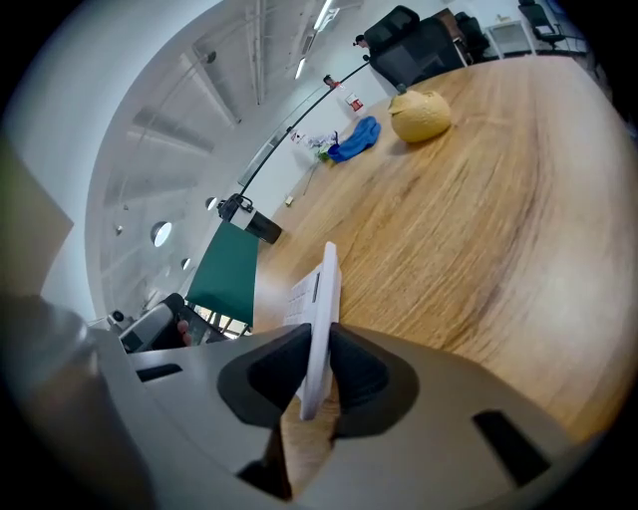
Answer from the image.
For this image, determine the depth of the point at <380, 136>.
1) 31 cm 2) 19 cm

1

Measure how far the point at <380, 136> and the point at <319, 210> are from each other.
1) 15 cm 2) 25 cm

2

Based on this photo, what's the distance between the point at <274, 158> and the point at <284, 244>?
1) 57 cm 2) 81 cm

1

Tell me: the point at <319, 210> or the point at <274, 158>, which is nearer the camera?
1) the point at <319, 210> 2) the point at <274, 158>

1

The point at <280, 116> vs the point at <431, 200>, which is nearer the lens?
1) the point at <431, 200> 2) the point at <280, 116>

1

